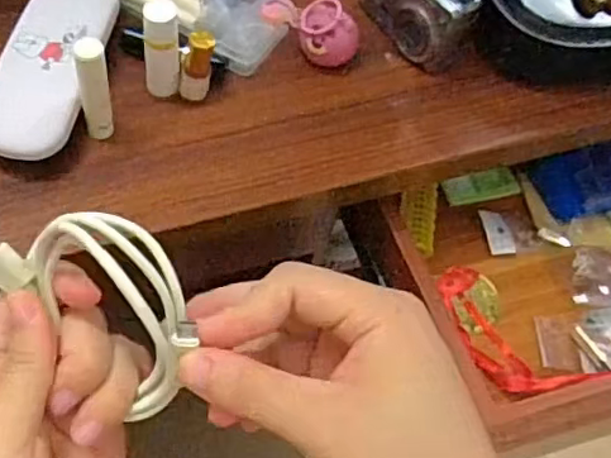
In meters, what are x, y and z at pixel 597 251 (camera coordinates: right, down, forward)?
(0.233, 0.017, 0.617)

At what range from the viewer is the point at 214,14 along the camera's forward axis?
0.49 meters

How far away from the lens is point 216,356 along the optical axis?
0.25m

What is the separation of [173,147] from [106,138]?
1.78 inches

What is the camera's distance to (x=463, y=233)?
1.962ft

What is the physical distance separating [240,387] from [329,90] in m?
0.30

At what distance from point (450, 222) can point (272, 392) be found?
39.1cm

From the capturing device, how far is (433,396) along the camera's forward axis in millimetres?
237

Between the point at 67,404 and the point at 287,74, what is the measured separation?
0.31 m

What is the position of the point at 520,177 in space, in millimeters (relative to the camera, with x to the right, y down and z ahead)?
(180, -45, 639)

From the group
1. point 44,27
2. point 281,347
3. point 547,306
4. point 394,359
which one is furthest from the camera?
point 547,306

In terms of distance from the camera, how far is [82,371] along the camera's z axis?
0.25m

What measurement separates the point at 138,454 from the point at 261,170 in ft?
2.28

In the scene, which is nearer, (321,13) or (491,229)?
(321,13)

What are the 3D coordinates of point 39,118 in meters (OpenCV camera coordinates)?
(-0.164, -0.069, 0.419)

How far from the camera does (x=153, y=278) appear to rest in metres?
0.24

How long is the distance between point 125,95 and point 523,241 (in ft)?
1.11

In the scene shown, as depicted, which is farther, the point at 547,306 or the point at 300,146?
the point at 547,306

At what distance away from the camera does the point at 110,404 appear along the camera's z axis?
0.842 ft

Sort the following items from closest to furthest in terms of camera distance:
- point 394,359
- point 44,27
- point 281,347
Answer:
1. point 394,359
2. point 281,347
3. point 44,27

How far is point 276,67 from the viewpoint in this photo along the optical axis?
50.4 centimetres

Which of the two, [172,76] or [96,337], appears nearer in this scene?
[96,337]

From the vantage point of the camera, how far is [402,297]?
250 mm
